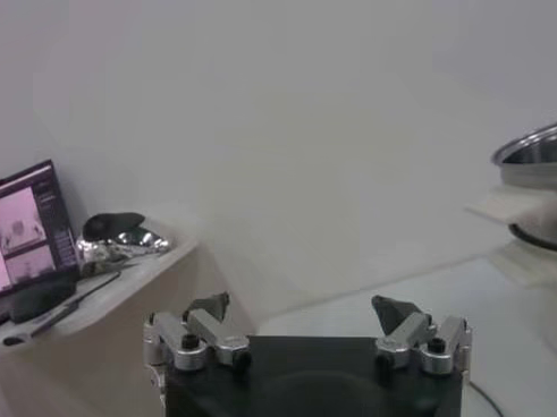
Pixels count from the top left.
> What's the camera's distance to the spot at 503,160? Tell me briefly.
Roughly 39.6 cm from the viewpoint.
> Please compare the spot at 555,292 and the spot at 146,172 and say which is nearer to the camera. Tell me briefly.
The spot at 555,292 is closer.
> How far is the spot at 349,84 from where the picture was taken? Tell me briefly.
The spot at 349,84 sits about 66.8 cm away.
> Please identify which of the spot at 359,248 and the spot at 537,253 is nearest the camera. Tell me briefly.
I'd say the spot at 537,253.
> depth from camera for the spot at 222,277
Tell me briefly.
I'd estimate 79.4 cm.
